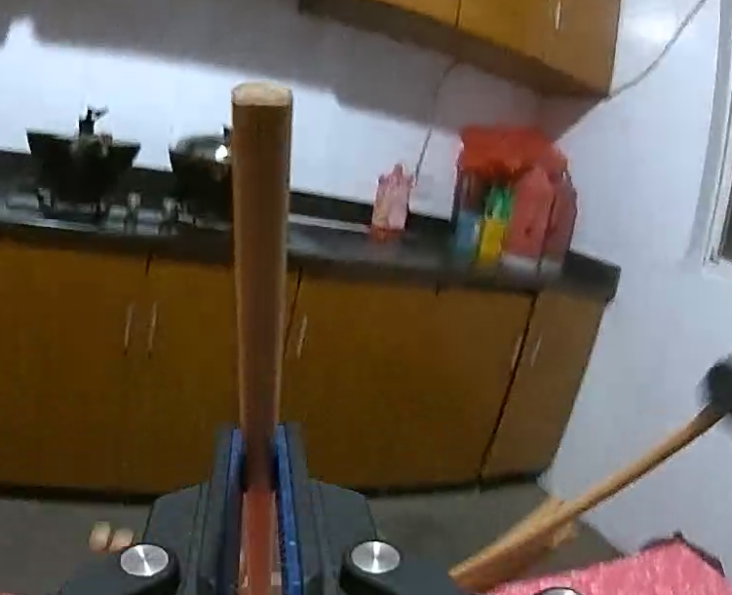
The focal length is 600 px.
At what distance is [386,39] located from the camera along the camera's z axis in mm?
2027

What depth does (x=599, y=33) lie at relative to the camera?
199.7 cm

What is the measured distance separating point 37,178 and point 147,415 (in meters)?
0.751

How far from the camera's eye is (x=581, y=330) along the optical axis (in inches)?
80.36

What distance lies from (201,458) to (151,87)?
1.137m

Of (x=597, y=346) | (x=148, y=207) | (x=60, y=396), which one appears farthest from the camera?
(x=597, y=346)

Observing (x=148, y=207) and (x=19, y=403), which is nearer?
(x=19, y=403)

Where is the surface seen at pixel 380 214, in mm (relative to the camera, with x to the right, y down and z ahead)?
(54, -288, 2096)

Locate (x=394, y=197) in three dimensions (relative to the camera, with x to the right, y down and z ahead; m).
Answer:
(0.103, -0.349, 2.091)

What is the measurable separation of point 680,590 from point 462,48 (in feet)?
6.008

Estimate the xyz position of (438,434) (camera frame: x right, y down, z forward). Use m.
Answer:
(0.237, 0.432, 1.873)

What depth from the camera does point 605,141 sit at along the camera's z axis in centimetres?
211.6

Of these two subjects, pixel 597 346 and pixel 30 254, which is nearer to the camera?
pixel 30 254

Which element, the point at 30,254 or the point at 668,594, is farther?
the point at 30,254

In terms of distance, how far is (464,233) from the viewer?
217.6 centimetres

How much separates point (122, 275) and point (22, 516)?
0.698 metres

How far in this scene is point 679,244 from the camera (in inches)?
71.69

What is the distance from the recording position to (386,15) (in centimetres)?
173.7

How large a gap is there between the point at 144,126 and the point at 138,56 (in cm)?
22.5

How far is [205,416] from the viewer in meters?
1.492

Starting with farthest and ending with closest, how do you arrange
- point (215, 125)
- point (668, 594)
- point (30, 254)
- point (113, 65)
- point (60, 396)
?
point (215, 125) → point (113, 65) → point (60, 396) → point (30, 254) → point (668, 594)

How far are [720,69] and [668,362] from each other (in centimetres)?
98.8

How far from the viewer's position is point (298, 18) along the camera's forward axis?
73.55 inches
